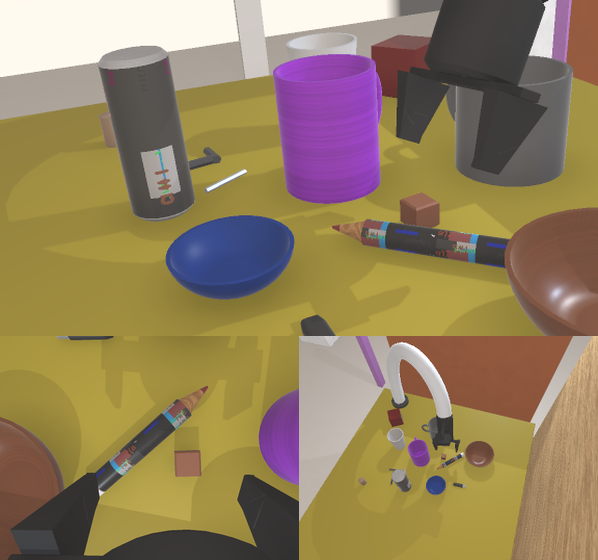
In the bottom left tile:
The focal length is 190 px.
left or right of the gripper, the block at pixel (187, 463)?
Hmm, right.
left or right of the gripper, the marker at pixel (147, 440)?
Hmm, left.
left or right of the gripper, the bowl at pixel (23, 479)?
Hmm, left.
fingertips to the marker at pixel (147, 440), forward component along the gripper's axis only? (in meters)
Approximately 0.051 meters.
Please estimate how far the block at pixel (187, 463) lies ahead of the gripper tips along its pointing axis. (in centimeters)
3.8 centimeters along the approach axis.
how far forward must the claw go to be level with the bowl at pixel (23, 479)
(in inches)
2.3 inches ahead.
